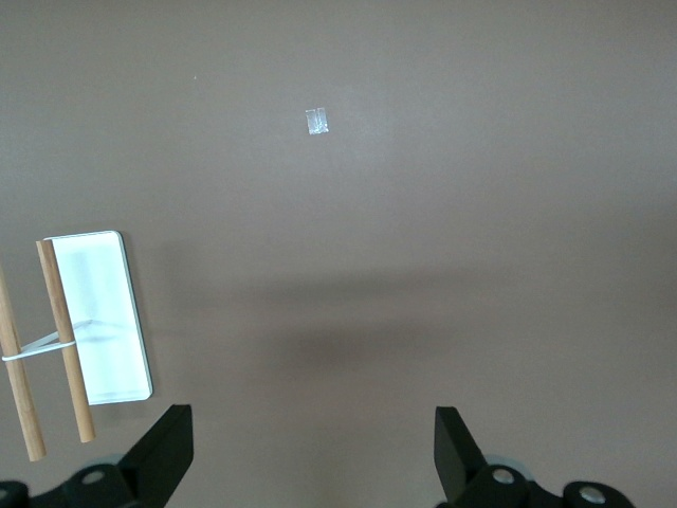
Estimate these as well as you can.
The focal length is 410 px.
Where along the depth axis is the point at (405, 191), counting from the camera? Somewhere near 0.523 m.
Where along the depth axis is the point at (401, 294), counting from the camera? Somewhere near 0.548 m.
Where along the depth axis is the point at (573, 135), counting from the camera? Somewhere near 0.505 m.
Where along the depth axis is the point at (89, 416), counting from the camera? Somewhere near 0.480 m.
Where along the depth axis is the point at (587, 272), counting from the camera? Somewhere near 0.536 m.
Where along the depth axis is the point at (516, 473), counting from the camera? Somewhere near 0.104 m.
